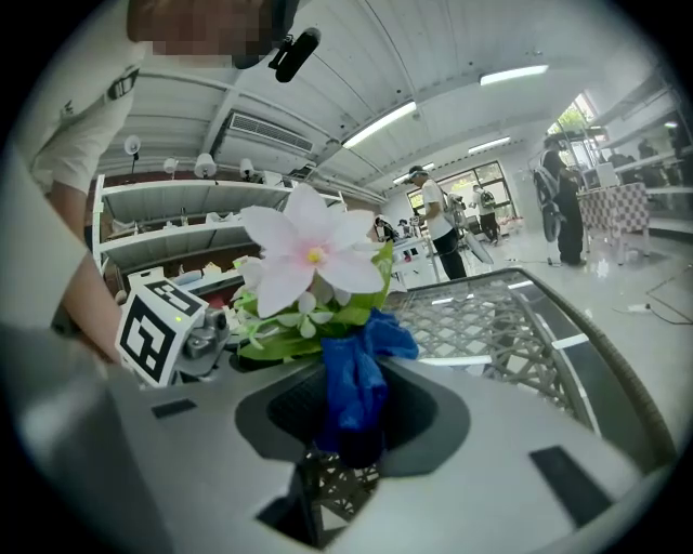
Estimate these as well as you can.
Need depth of pixel (391,180) from the camera. [cm]
470.5
For my depth test, please say which of pixel (456,322) and pixel (216,313) is the farther object.
pixel (456,322)
camera to pixel (502,281) distance pls
[cm]
28.5
Say how far pixel (365,171) is from pixel (502,281). [cm]
475.0
Is pixel (349,140) at less than 100cm from the camera? True or false?
False
